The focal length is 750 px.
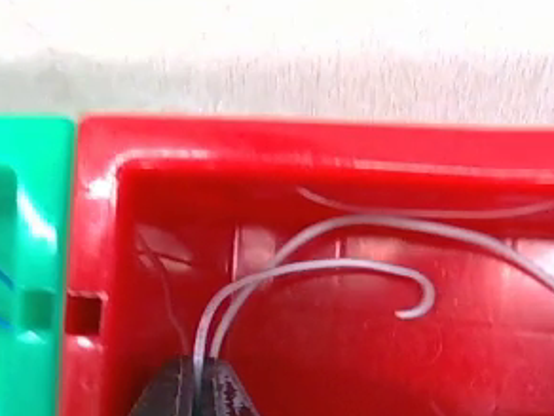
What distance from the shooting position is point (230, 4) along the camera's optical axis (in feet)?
0.693

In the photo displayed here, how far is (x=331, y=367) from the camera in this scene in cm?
19.2

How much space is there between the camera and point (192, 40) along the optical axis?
0.212m

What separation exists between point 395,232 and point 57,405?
9.8 cm

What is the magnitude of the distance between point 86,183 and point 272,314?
0.266ft

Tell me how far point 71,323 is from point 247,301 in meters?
0.076

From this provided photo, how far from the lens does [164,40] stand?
214 mm

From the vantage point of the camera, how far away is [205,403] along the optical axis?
0.112 metres

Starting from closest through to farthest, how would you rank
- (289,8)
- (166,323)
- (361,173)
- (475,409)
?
(361,173) < (166,323) < (475,409) < (289,8)

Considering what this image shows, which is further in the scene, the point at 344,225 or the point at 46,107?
the point at 46,107

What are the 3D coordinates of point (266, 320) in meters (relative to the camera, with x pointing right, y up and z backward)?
(-0.003, -0.029, -0.195)

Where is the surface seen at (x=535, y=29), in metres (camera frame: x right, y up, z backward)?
(0.063, 0.043, -0.195)

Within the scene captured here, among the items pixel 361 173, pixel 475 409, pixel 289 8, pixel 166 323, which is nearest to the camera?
pixel 361 173

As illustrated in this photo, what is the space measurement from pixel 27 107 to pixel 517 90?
13.5 centimetres

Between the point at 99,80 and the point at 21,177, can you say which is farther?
the point at 99,80

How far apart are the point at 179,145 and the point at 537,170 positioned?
5.6 centimetres

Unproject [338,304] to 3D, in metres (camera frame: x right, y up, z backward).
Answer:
(0.016, -0.025, -0.193)

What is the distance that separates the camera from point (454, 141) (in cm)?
12.0

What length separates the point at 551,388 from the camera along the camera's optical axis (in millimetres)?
182

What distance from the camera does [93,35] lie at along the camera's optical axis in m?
0.218

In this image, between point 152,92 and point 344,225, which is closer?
point 344,225

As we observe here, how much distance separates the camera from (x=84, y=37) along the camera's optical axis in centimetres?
21.9

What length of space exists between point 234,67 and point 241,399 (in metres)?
0.117
